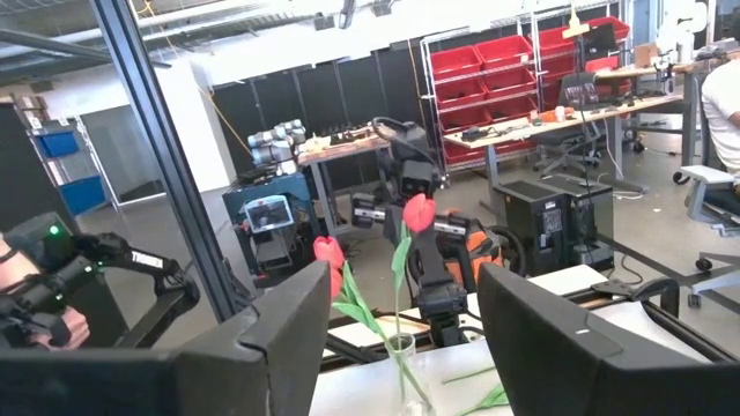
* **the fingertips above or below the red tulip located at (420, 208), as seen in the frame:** below
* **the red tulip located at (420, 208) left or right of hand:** right
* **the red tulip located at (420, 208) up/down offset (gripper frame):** down by 0.112 m
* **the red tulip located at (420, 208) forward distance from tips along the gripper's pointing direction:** 0.353 m
